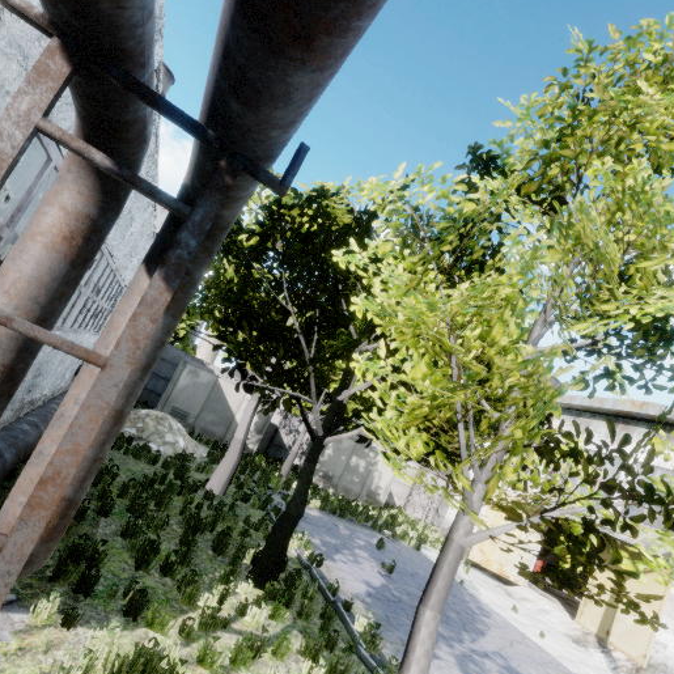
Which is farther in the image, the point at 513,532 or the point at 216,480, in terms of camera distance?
the point at 513,532

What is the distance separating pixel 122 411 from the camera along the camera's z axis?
13.0 feet

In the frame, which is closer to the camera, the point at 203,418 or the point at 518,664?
the point at 518,664

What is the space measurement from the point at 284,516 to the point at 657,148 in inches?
328

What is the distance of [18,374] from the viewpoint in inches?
146

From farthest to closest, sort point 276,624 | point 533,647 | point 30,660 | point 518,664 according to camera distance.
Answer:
point 533,647 > point 518,664 > point 276,624 > point 30,660

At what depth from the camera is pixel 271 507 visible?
1466cm

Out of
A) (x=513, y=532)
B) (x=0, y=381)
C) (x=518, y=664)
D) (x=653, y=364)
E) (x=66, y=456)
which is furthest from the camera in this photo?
(x=513, y=532)

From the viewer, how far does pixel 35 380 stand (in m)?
11.1

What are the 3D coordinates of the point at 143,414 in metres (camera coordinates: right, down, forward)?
(-7.65, 3.11, 16.26)

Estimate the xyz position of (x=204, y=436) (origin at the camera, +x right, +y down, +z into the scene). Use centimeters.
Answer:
(-679, 518, 2113)

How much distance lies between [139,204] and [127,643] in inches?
433

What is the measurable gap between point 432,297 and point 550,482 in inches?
108

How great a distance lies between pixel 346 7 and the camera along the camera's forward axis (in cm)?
155

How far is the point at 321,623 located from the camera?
7589mm

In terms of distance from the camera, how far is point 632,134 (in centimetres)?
506

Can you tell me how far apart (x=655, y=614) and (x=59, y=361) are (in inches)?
588

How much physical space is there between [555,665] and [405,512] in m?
18.3

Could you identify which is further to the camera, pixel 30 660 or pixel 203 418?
pixel 203 418

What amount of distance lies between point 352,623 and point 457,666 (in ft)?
8.50

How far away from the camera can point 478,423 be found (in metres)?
5.93

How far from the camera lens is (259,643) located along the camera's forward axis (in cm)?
628

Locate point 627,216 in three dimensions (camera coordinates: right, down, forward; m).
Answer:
(3.11, -1.27, 4.62)
